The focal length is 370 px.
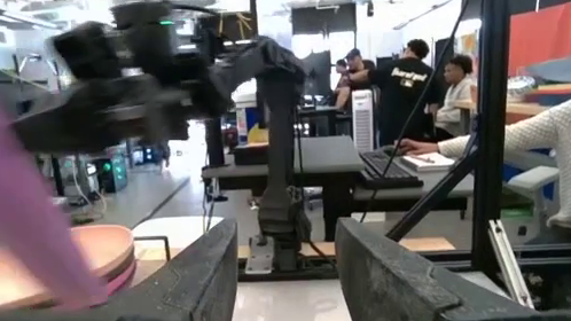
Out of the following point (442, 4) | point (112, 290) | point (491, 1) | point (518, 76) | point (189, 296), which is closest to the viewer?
point (189, 296)

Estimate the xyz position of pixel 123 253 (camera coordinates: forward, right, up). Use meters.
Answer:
(0.355, -0.162, -0.093)

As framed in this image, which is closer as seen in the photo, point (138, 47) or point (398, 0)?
point (138, 47)

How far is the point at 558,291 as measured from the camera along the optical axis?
27.26 inches

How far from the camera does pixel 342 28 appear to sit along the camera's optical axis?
517.2 centimetres

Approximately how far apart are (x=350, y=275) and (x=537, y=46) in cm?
426.6

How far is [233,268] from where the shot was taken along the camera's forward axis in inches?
3.57

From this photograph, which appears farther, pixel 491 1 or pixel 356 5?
pixel 356 5

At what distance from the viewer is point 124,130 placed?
314mm

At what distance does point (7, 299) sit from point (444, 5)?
5763mm

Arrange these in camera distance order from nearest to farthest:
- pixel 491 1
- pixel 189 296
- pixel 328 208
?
pixel 189 296
pixel 491 1
pixel 328 208

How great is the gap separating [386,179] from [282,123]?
1.555 ft

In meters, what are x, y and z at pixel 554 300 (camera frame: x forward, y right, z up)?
(0.695, 0.486, -0.255)

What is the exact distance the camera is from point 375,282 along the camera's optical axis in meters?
0.082

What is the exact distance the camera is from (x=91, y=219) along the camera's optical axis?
3.388 meters

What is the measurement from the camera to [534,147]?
134.9 centimetres

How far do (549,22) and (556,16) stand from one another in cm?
5.9

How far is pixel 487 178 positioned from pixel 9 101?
410.7 cm

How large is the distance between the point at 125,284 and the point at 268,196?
1.179ft

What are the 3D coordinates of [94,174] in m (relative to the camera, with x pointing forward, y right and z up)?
(4.142, -2.220, -0.164)

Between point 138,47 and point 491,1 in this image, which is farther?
point 491,1

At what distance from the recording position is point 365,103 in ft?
9.876

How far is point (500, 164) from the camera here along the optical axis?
661mm
